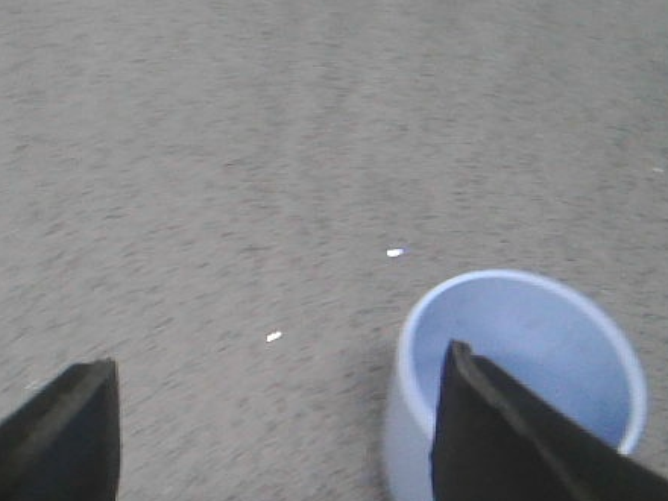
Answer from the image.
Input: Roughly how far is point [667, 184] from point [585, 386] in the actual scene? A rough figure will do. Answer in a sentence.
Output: From point [667, 184] to point [585, 386] it is 0.23 m.
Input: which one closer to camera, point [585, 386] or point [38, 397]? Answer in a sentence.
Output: Out of point [585, 386] and point [38, 397], closest to the camera is point [38, 397].
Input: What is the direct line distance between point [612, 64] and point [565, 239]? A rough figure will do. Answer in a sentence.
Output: Measured point to point, point [612, 64] and point [565, 239] are 0.17 m apart.
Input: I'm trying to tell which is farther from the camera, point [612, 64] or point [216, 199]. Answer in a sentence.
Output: Out of point [612, 64] and point [216, 199], the one further from the camera is point [612, 64].
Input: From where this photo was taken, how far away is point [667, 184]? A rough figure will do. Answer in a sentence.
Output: The estimated depth of point [667, 184] from the camera is 0.46 m.
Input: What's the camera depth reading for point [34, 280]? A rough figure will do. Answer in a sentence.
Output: The depth of point [34, 280] is 0.38 m.
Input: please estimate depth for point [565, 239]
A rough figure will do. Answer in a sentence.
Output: The z-distance from the camera to point [565, 239] is 0.43 m.
